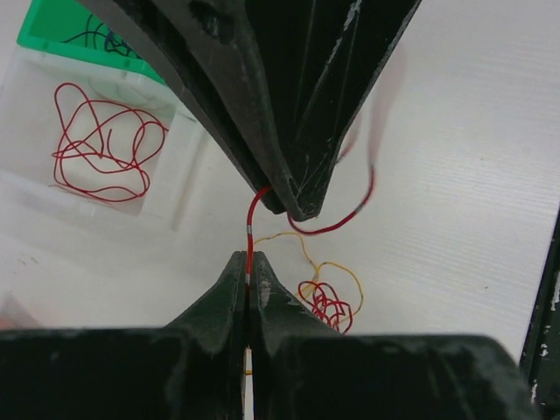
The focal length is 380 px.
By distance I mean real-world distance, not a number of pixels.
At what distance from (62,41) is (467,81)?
37.3 centimetres

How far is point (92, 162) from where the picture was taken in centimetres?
38.0

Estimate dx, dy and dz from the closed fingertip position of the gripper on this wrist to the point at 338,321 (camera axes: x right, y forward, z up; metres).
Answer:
(0.059, 0.164, -0.072)

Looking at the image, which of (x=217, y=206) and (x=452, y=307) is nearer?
(x=452, y=307)

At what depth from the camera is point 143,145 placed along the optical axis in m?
0.371

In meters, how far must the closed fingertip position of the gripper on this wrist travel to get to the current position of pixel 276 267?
0.183

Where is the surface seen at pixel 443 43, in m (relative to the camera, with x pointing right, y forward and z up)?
(0.136, 0.326, 0.140)

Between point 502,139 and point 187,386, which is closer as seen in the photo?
point 187,386

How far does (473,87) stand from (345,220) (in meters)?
0.150

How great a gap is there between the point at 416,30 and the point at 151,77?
0.228 metres

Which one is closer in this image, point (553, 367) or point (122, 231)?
point (553, 367)

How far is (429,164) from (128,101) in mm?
284

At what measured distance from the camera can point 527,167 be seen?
0.301 meters

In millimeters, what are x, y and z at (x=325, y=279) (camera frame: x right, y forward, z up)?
(38, 319, -58)

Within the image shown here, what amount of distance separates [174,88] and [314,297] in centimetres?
25.4

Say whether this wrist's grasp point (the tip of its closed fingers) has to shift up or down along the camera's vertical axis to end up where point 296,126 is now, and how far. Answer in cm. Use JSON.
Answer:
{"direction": "up", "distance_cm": 4.1}

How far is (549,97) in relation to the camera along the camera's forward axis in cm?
30.5

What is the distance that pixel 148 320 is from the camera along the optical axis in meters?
0.345

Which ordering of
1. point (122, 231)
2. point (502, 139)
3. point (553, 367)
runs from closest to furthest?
point (553, 367) < point (502, 139) < point (122, 231)

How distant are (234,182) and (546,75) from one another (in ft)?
0.871

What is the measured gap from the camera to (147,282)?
1.150 feet

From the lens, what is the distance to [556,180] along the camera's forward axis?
297 millimetres

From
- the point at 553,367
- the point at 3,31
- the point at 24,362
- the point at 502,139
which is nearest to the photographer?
the point at 24,362

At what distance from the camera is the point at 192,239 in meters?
0.348

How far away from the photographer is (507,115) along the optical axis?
30.9 centimetres

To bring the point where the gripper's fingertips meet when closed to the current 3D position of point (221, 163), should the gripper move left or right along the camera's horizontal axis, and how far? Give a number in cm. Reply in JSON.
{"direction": "left", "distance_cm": 4.3}

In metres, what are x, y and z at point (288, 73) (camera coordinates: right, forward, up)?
(0.002, 0.089, 0.032)
